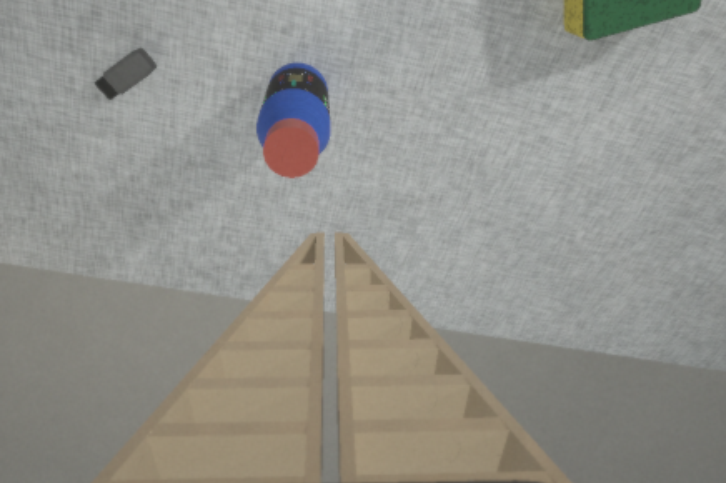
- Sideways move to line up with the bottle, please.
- 0.8 inches to the left
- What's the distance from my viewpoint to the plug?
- 12.6 inches
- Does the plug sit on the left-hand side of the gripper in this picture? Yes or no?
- Yes
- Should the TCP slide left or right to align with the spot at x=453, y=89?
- Right
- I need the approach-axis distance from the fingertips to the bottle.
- 5.0 inches
